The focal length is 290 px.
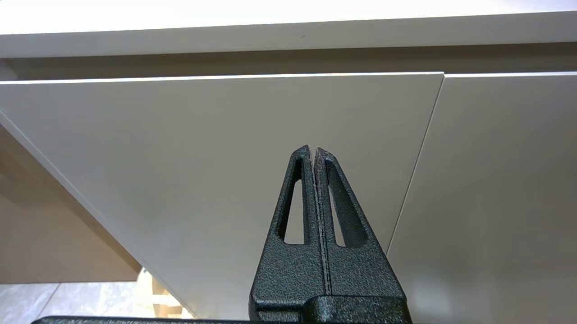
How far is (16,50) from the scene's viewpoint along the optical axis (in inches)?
12.13

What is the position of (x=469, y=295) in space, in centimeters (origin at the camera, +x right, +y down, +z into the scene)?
(37.5, 27.1, 60.5)

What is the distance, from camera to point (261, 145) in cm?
36.3

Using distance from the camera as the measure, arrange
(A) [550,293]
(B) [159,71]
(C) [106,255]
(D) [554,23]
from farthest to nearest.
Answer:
(C) [106,255] > (A) [550,293] > (B) [159,71] > (D) [554,23]

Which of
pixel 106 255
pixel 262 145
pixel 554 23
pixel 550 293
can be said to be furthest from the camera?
pixel 106 255

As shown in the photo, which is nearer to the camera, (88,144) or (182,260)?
(88,144)

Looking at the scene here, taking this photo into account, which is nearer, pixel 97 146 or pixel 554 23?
pixel 554 23

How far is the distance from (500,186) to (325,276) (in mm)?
383

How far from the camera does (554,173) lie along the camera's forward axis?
13.18 inches

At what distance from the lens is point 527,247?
0.45 m

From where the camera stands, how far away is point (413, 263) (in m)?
0.54

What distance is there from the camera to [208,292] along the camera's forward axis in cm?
81.0

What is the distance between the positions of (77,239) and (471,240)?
1.17 meters

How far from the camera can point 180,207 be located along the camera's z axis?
19.52 inches

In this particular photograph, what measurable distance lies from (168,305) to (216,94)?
42.99 inches

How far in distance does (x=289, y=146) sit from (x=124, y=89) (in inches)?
7.78

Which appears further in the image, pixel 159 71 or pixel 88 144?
pixel 88 144

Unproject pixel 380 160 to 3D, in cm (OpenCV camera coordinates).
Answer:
(11.1, -0.7, 35.6)

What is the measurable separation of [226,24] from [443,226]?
0.40 metres

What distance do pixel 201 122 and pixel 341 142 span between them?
6.54 inches

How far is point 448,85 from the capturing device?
0.27 meters

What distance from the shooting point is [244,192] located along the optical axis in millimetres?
440

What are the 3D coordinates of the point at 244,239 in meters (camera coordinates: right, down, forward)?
(-0.086, 0.138, 0.549)
